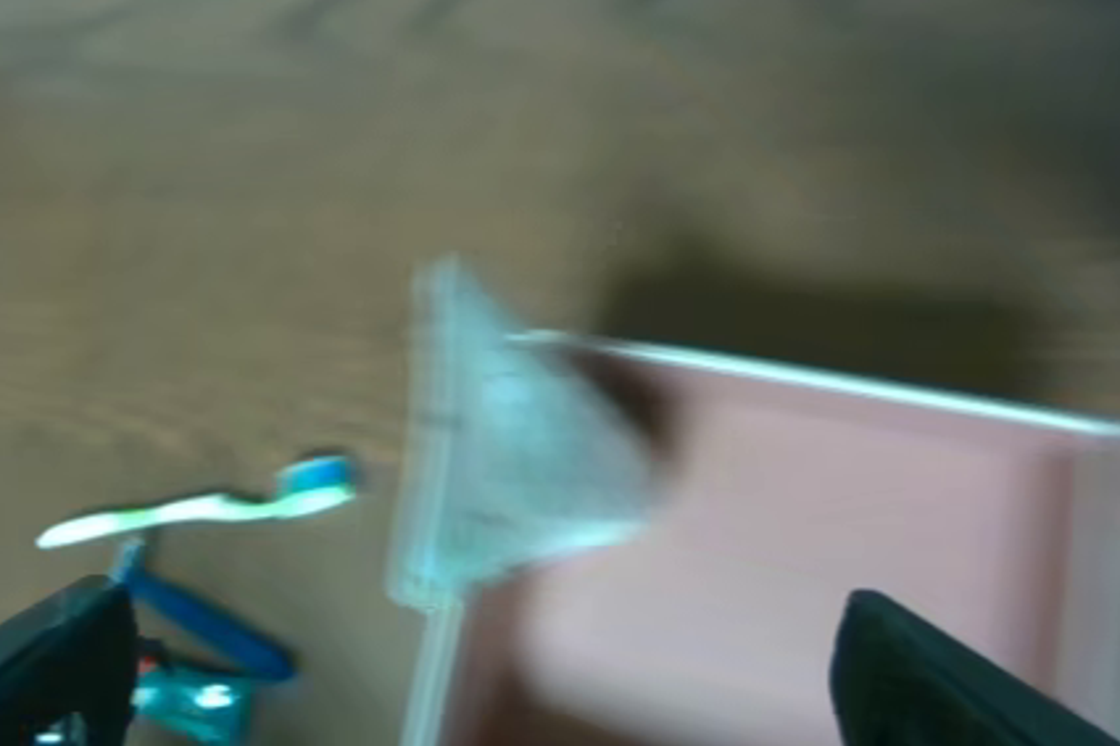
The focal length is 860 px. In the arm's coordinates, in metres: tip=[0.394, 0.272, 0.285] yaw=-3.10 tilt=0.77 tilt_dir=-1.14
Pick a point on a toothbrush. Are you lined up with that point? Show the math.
Toothbrush: at (314, 481)
Where the gripper would land if lowered vertically: (720, 599)
Gap right in the image ≈ -0.190 m
Gap up in the image ≈ 0.055 m
Image right, in the arm's axes = (cos(yaw), sin(yaw)) = (cos(-3.10), sin(-3.10)) = (-0.999, -0.042)
Image up, in the arm's axes = (-sin(yaw), cos(yaw)) = (0.042, -0.999)
Move = gap right × image right + gap up × image up = -0.190 × (-0.999, -0.042) + 0.055 × (0.042, -0.999) = (0.192, -0.047) m
Goal = tip + move = (0.394, 0.272) + (0.192, -0.047) = (0.586, 0.225) m
Length of the move = √(0.192² + (-0.047)²) = 0.198 m
Lined up (within 0.02 m)? 0.198 ≥ 0.02, so no
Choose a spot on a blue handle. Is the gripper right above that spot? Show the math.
Blue handle: at (209, 623)
Where the gripper would land if lowered vertically: (720, 599)
Gap right in the image ≈ -0.248 m
Gap up in the image ≈ -0.015 m
Image right, in the arm's axes = (cos(yaw), sin(yaw)) = (cos(-3.10), sin(-3.10)) = (-0.999, -0.042)
Image up, in the arm's axes = (-sin(yaw), cos(yaw)) = (0.042, -0.999)
Move = gap right × image right + gap up × image up = -0.248 × (-0.999, -0.042) + (-0.015) × (0.042, -0.999) = (0.247, 0.025) m
Goal = tip + move = (0.394, 0.272) + (0.247, 0.025) = (0.641, 0.297) m
Length of the move = √(0.247² + 0.025²) = 0.248 m
Lined up (within 0.02 m)? 0.248 ≥ 0.02, so no
